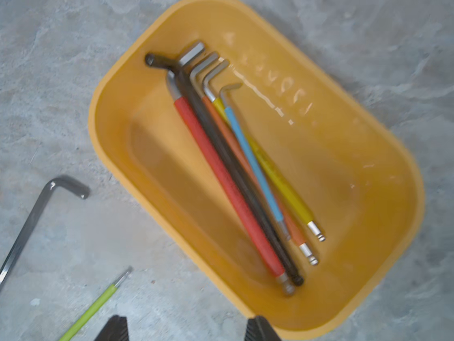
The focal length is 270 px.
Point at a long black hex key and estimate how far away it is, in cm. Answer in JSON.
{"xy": [5, 272], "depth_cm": 27.5}
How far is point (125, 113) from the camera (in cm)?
27.3
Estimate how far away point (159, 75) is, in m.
0.278
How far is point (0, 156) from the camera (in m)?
0.293
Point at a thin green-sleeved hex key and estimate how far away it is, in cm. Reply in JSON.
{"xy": [68, 335], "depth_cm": 26.1}
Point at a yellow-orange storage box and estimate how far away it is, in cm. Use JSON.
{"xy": [103, 134], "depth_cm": 23.0}
